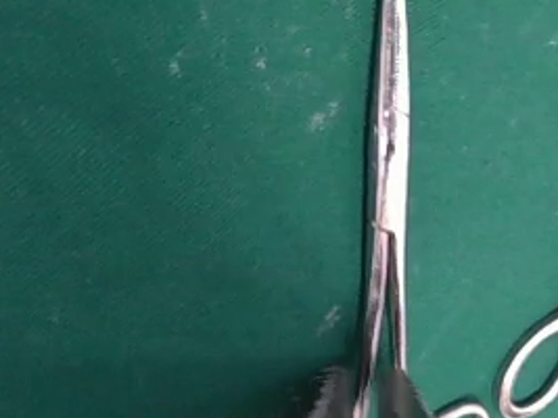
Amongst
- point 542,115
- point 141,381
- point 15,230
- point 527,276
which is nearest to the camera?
point 15,230

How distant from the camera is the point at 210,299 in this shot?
123 mm

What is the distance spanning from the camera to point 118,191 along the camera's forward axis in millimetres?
107

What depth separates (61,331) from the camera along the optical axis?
11.2 centimetres

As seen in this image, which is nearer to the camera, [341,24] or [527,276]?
[341,24]

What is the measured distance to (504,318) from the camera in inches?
6.54

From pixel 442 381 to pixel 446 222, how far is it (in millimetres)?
40

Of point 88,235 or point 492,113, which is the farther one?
point 492,113

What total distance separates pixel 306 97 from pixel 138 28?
2.6 centimetres

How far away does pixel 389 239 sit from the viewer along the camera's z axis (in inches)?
5.34

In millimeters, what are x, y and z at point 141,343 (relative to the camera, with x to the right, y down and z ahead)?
(-19, 19, 120)

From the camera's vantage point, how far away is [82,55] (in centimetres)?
9.7

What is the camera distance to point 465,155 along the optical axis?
0.14 meters

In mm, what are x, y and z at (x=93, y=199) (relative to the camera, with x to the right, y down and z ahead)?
(-23, -1, 106)

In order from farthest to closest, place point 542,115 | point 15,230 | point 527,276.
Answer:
point 527,276 > point 542,115 > point 15,230

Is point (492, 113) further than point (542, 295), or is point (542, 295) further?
point (542, 295)

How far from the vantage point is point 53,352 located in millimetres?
113

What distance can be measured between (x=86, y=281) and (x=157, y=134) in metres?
0.02

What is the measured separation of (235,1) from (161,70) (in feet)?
0.04

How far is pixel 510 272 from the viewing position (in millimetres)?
160

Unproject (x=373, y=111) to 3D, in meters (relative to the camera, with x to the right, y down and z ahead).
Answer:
(0.014, -0.014, 0.123)

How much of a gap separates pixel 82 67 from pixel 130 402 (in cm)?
5.2
